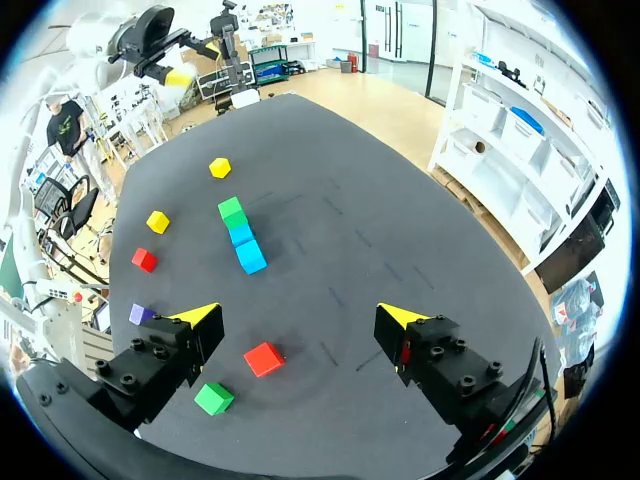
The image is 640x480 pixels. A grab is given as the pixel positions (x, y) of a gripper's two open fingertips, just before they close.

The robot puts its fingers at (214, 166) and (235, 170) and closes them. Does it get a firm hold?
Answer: Yes

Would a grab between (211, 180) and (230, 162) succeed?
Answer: Yes

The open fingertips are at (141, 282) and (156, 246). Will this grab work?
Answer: Yes

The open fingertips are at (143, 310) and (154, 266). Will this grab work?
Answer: No

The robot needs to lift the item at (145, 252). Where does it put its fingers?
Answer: [[141, 274], [153, 251]]

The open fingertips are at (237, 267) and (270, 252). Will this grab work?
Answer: Yes

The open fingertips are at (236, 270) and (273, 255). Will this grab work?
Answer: Yes

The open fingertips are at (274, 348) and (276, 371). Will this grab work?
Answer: No

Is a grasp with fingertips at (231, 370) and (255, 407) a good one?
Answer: No

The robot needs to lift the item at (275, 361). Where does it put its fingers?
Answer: [[249, 371], [286, 348]]

